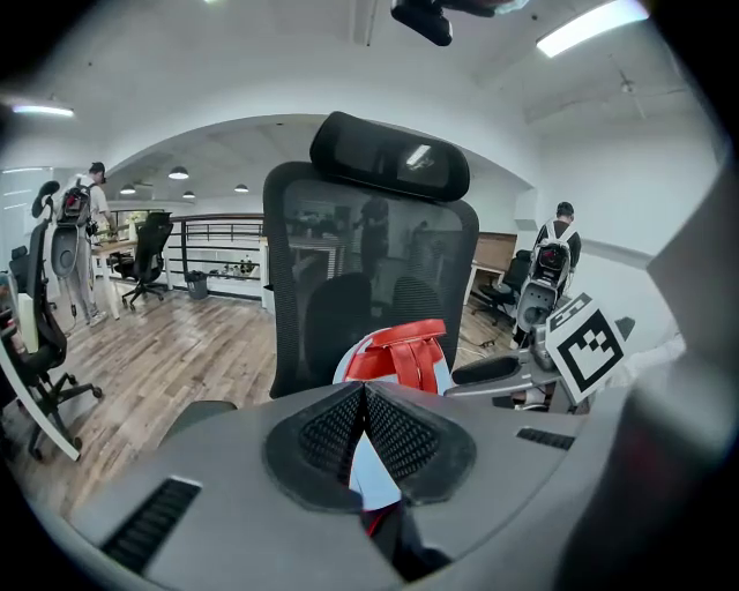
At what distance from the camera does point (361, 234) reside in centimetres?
34.7

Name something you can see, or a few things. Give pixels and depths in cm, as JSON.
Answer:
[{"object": "bag", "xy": [393, 359], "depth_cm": 23.2}]

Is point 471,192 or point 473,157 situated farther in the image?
point 471,192

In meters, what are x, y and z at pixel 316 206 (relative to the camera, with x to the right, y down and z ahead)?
(-0.100, -0.180, 0.317)

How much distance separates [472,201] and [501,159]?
1.986m

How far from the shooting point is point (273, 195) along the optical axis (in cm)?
28.8

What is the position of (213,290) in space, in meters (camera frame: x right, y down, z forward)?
(-1.918, -0.077, 1.757)

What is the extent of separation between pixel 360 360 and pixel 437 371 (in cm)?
13.2

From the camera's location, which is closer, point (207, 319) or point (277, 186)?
point (277, 186)

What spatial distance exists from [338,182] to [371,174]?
2.79 inches

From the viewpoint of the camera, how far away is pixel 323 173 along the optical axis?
0.308m

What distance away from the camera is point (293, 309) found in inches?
12.78

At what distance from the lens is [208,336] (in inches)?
44.15

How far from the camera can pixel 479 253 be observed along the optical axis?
3235mm

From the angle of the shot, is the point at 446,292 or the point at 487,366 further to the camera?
the point at 446,292

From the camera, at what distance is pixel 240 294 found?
1.818m

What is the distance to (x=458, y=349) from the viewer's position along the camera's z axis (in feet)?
5.029

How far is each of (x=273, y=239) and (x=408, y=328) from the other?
0.288 metres
